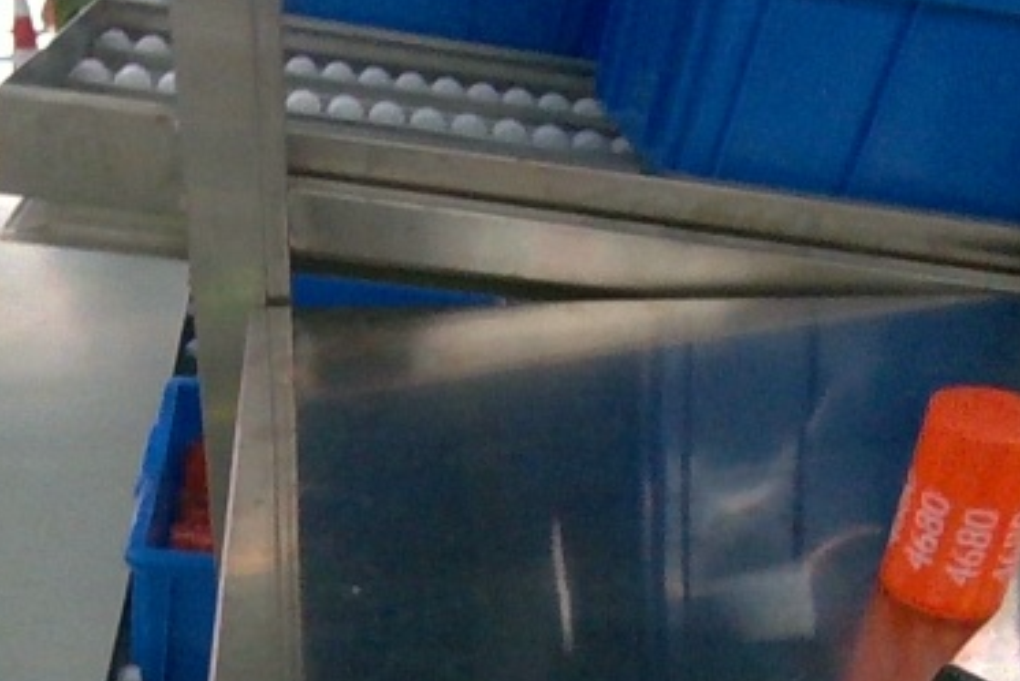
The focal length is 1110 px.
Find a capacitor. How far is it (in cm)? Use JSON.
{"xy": [966, 504], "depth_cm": 41.4}
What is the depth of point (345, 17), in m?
1.191
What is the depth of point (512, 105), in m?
1.080
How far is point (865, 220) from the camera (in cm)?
77.4
